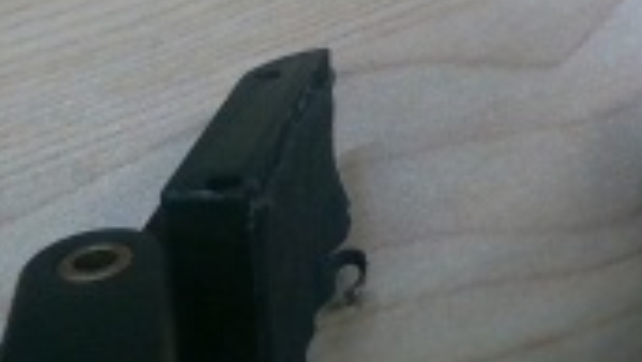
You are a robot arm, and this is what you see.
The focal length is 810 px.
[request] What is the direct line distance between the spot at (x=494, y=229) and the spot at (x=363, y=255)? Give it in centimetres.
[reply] 2 cm
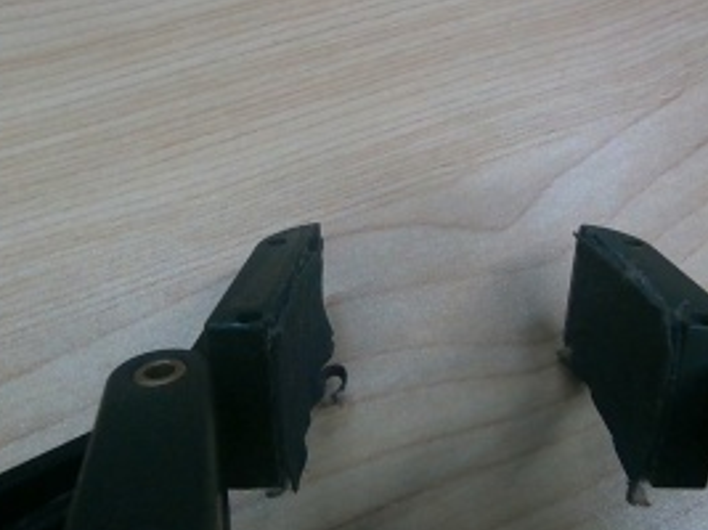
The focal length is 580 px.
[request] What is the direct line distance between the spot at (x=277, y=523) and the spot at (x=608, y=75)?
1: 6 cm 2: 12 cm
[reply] 2
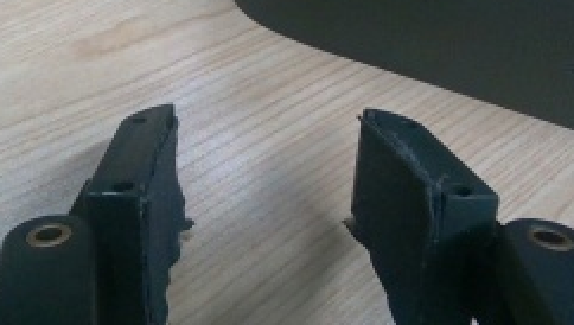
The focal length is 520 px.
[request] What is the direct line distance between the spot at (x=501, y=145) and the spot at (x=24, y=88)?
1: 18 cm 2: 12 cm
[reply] 2
